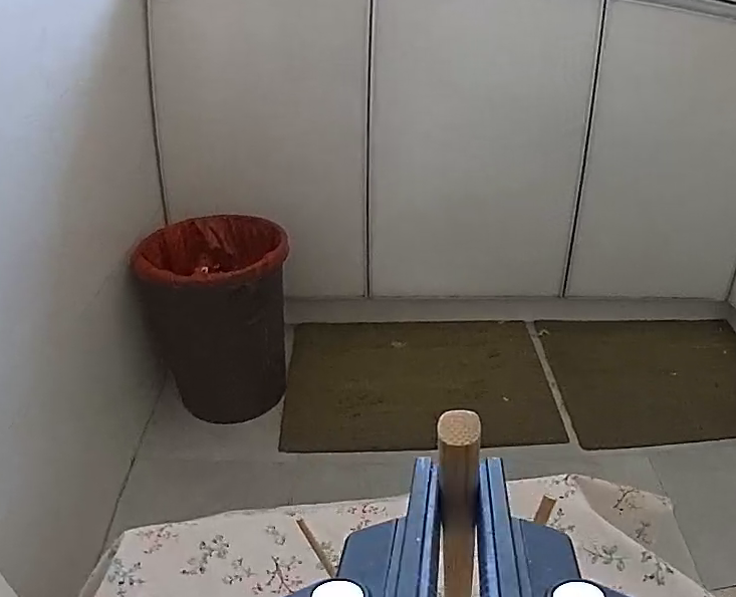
the surface at (301, 342) camera distance ... 128.4 cm
Distance (the surface at (163, 312), the surface at (663, 475)) ... 87.5 cm
farthest of the surface at (663, 475) and the surface at (423, 411) ... The surface at (423, 411)
the surface at (163, 312) or the surface at (489, 547) in front ... The surface at (489, 547)
